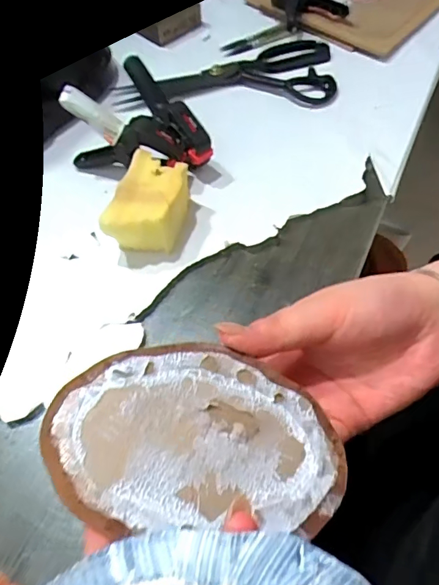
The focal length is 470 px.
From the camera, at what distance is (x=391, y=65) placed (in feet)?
1.765

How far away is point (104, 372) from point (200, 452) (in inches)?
2.17

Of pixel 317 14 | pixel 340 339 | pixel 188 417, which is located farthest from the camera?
pixel 317 14

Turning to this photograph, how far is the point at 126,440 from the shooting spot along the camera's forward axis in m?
0.195

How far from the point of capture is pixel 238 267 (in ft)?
1.278

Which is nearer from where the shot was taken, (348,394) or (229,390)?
(229,390)

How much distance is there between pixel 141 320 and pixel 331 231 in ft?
0.598

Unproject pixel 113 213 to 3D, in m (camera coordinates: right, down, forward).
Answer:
(-0.081, -0.061, 0.359)

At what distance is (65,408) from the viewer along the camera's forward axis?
199 millimetres

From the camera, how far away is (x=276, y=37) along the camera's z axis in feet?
1.829

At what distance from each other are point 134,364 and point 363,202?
0.957 feet

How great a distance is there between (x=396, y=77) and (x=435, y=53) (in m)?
0.051

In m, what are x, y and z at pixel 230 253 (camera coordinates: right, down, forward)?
(0.010, -0.033, 0.397)

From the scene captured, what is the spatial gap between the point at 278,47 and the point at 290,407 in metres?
0.481

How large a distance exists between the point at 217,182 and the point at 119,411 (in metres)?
0.283

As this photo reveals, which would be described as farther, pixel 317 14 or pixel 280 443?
pixel 317 14

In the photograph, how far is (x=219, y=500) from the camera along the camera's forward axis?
19.0 centimetres

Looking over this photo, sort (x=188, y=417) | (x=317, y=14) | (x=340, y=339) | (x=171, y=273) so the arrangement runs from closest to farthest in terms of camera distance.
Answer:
(x=188, y=417) < (x=340, y=339) < (x=171, y=273) < (x=317, y=14)

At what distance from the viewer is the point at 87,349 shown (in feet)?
1.154

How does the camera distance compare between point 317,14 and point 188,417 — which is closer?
point 188,417

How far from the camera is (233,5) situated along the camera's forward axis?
644 millimetres

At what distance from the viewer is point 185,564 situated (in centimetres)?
14.5

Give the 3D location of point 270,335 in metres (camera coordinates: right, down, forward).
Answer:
(0.025, 0.021, 0.228)
